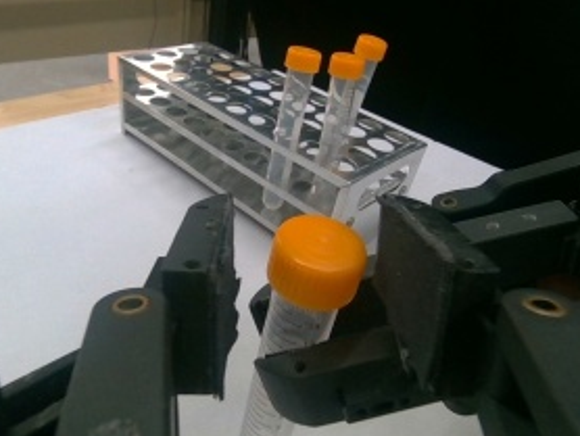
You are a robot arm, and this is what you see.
Does the orange cap at 318,251 have a width larger than 0.9 cm? -> yes
